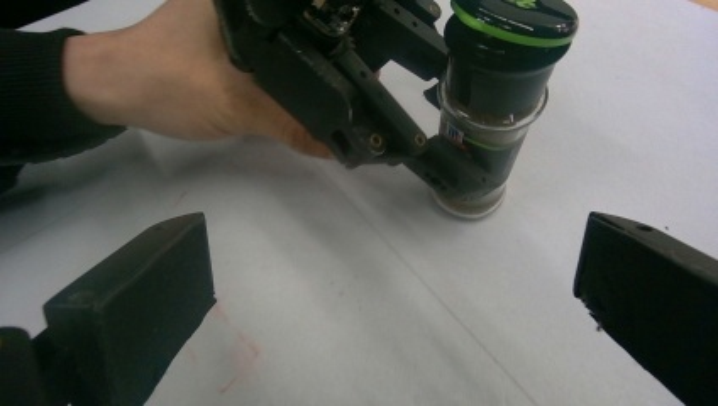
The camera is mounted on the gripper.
**Question:** Is it the point at (485, 227) or the jar seen at (495, 109) that's farther from the camera?
**Answer:** point at (485, 227)

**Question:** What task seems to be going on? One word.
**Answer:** Grasping

**Question:** Quick one: the point at (618, 257) or the point at (322, 273), which is farther out from the camera?
**Answer:** point at (322, 273)

**Question:** Depth to the point at (705, 232), please. (in cm) No need to be exact. Just the number.
**Answer:** 19

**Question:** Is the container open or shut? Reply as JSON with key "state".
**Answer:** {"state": "shut"}

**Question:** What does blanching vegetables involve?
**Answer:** Brief boiling, then ice water

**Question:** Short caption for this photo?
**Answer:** Gripper holding a black-capped container

